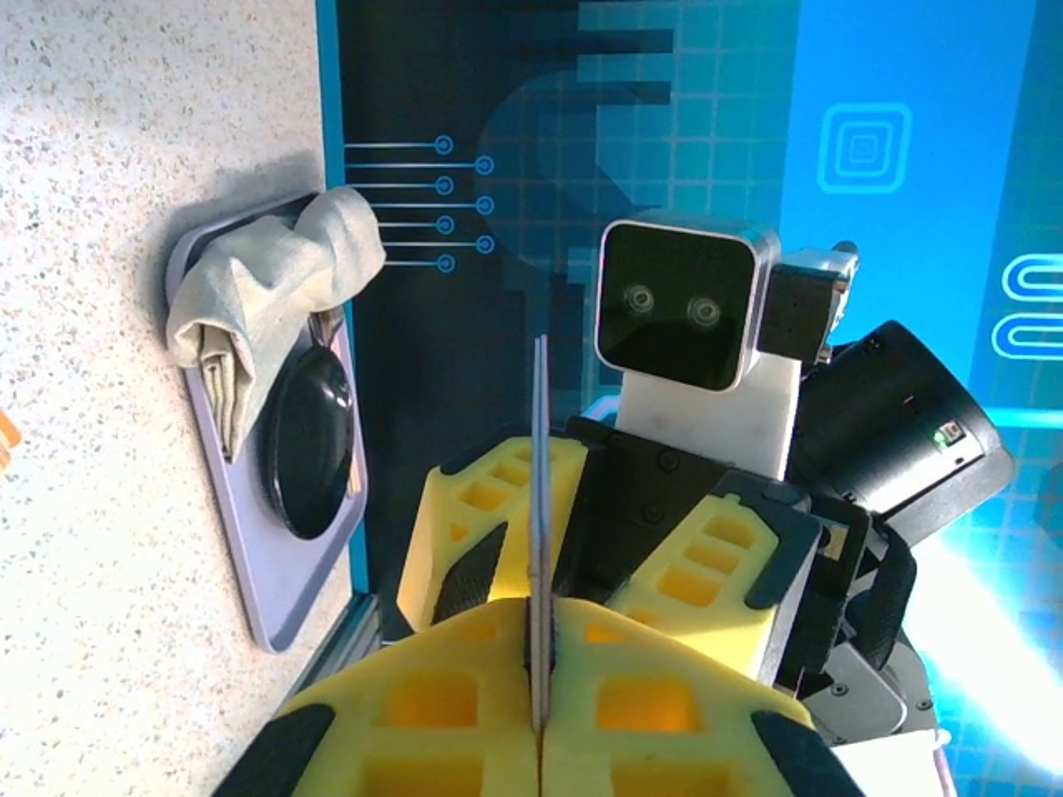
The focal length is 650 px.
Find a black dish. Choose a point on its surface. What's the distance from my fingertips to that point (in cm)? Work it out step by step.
Where the fingertips would meet: at (540, 635), depth ≈ 9.3 cm
Black dish: at (311, 419), depth ≈ 50.7 cm
Forward = object depth − fingertip depth = 50.7 − 9.3 = 41.4 cm
Right of the fingertips ≈ -17.4 cm
Down from the fingertips ≈ -1.7 cm
Total distance = √(forward² + right² + down²) = √(41.4² + (-17.4)² + (-1.7)²) = 44.9 cm
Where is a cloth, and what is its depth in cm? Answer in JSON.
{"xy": [244, 299], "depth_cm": 35.6}
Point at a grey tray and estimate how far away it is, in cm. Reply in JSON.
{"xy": [283, 568], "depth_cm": 48.1}
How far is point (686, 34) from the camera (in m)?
0.57
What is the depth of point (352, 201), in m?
0.50
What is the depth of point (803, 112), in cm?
57.6
